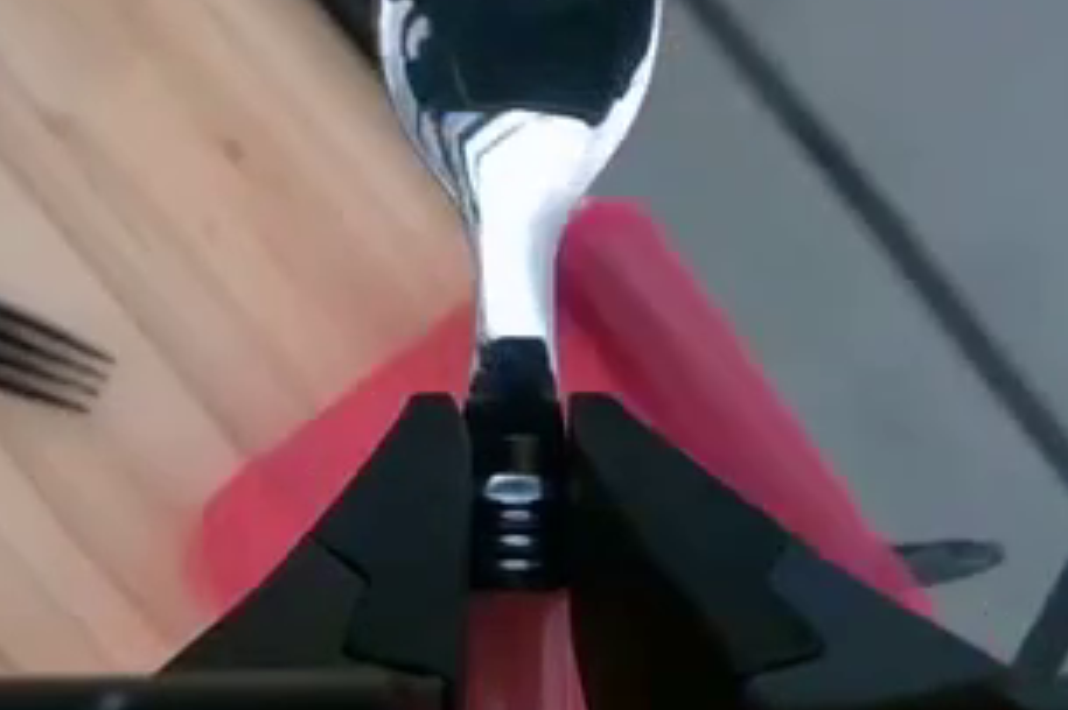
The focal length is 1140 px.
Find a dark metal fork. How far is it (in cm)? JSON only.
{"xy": [516, 50], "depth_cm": 11.0}
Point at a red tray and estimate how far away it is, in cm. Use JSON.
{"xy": [649, 344], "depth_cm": 40.3}
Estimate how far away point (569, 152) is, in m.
0.11
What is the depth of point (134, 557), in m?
0.35
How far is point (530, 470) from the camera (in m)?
0.10
